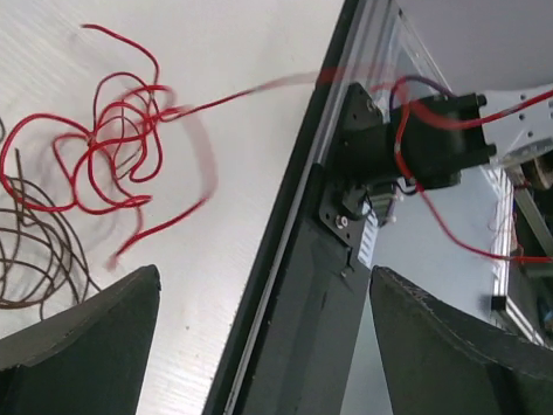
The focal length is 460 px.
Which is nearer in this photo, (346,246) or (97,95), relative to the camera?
(97,95)

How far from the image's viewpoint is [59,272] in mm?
282

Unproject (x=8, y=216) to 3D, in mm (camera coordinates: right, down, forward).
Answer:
(-158, 5, 265)

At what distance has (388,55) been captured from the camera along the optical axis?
0.651m

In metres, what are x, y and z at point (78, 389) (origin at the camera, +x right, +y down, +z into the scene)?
(-0.038, 0.035, 0.086)

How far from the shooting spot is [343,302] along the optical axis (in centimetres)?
48.6

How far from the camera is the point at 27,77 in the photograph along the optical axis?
11.27 inches

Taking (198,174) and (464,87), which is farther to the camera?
(464,87)

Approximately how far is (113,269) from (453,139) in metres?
0.317

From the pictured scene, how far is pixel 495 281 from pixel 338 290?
1.639ft

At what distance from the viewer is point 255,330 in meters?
0.401

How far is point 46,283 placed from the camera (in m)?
0.275

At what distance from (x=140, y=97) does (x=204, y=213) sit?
10.2cm

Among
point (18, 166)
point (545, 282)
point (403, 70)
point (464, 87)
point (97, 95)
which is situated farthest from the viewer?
point (545, 282)

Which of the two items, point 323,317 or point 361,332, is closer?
point 323,317

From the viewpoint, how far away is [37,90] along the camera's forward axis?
0.952 ft

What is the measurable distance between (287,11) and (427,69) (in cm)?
34.0

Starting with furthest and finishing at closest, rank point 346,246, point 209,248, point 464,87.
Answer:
point 464,87, point 346,246, point 209,248

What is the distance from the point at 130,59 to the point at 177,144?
2.81 inches

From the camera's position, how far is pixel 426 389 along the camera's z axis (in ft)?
0.323

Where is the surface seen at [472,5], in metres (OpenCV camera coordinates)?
(0.284, -0.292, 0.673)

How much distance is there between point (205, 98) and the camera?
0.393 meters

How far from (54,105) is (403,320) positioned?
0.886 feet
